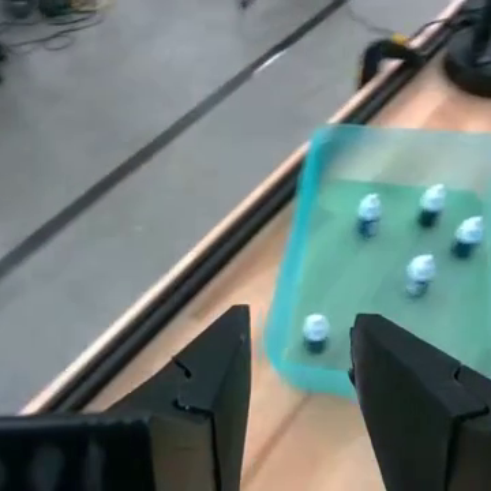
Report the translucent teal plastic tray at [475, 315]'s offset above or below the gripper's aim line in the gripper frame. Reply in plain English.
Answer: It's 5.0 inches down in the gripper's frame.
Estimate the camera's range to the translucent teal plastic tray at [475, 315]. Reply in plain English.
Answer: I'd estimate 14.8 inches.
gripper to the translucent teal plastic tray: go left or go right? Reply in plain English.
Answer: Looks like right.
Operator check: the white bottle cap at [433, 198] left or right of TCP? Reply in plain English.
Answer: Right, as far as I can tell.
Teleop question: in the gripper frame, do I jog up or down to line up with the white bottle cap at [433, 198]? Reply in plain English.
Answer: Move down.
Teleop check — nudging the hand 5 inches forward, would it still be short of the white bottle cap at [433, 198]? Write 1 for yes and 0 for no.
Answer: 1
